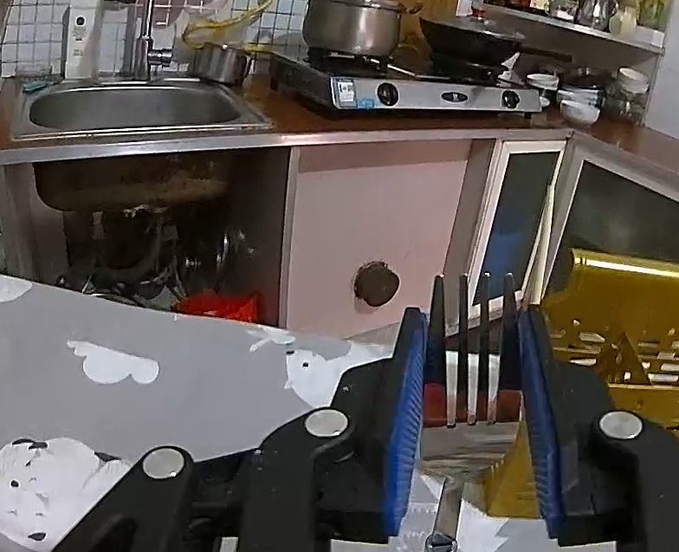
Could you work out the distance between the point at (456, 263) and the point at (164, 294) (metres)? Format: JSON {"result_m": 0.85}
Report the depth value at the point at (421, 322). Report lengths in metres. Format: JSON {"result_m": 0.12}
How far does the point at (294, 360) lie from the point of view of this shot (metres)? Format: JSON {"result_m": 0.43}
